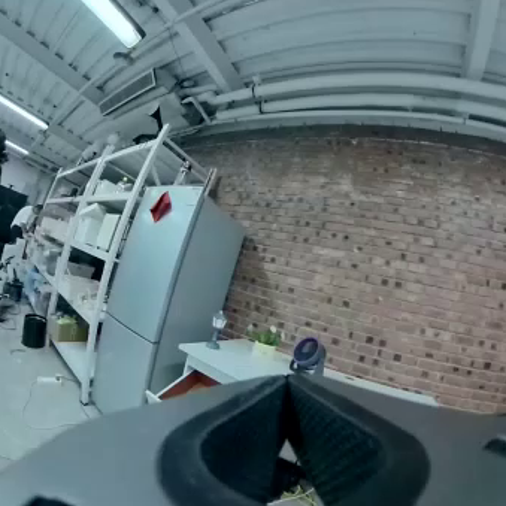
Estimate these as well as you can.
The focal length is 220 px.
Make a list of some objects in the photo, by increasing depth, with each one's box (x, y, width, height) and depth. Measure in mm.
1. white table: [179, 339, 258, 67], 1002 mm
2. grey refrigerator: [93, 185, 150, 228], 1076 mm
3. green potted plant: [246, 324, 35, 31], 1178 mm

